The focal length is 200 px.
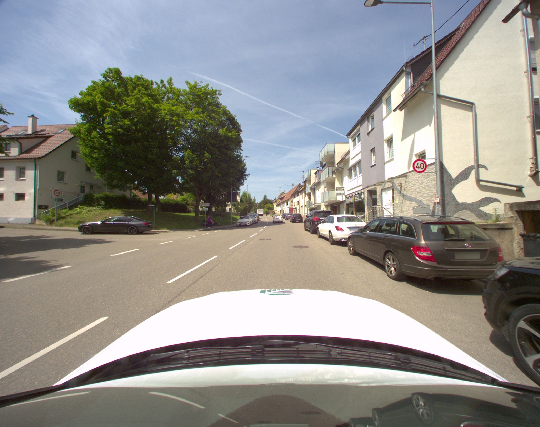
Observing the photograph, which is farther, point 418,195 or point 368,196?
point 368,196

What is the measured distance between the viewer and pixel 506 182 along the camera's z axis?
8.37 metres

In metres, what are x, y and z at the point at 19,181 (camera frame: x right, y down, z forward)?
(-25.27, -3.00, 20.04)

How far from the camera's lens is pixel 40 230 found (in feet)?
54.4

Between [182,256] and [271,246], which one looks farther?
[271,246]

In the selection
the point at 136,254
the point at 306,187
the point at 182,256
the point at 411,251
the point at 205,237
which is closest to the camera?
the point at 411,251

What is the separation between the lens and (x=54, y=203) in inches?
841

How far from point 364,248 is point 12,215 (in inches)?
1249

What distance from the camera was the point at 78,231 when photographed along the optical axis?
17.3 meters

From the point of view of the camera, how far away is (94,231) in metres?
15.8

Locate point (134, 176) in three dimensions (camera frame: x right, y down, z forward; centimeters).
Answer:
(-1498, -383, 2170)

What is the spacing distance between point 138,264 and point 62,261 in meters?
3.29

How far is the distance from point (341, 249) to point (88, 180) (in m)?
31.1

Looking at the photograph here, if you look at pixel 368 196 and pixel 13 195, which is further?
pixel 13 195

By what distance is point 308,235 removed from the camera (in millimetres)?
14275

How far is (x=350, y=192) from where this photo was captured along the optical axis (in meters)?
18.5

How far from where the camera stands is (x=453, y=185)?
844cm

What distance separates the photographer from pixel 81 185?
2442cm

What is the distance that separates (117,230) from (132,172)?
7.87 m

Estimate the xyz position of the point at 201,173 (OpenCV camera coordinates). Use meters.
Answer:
(-9.05, -4.83, 25.31)

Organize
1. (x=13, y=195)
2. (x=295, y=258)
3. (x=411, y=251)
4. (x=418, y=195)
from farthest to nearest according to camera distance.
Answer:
(x=13, y=195) > (x=418, y=195) > (x=295, y=258) > (x=411, y=251)

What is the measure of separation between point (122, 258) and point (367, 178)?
15291 mm

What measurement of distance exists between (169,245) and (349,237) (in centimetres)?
890
